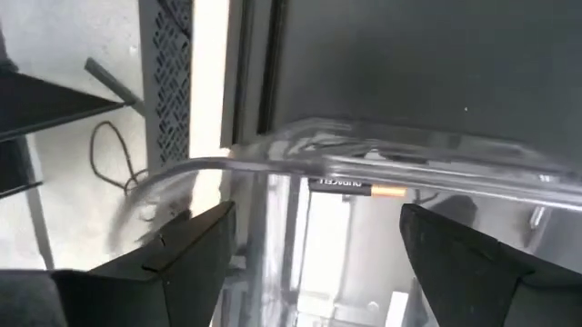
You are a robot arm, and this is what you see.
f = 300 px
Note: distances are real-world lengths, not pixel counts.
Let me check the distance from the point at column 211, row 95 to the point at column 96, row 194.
1.290 m.

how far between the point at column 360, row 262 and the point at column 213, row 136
0.127 m.

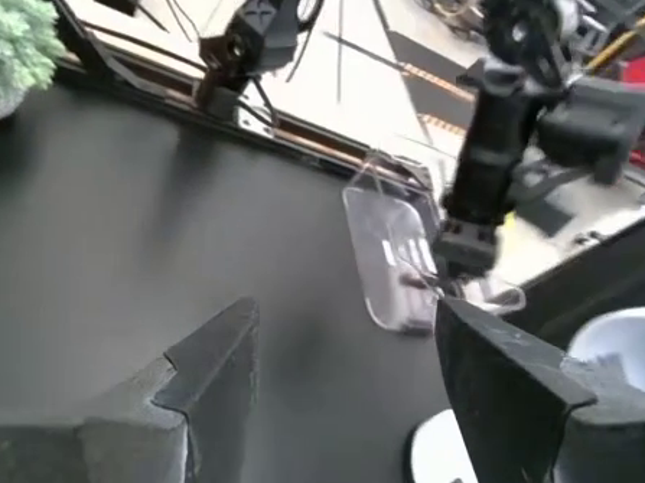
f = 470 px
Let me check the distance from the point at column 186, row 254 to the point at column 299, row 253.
0.145 m.

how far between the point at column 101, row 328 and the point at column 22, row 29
0.260 m.

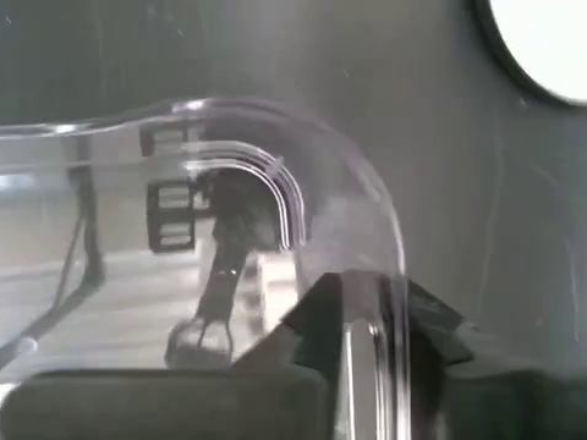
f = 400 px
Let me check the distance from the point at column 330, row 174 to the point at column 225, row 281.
0.063 m.

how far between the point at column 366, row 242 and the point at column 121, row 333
0.111 m.

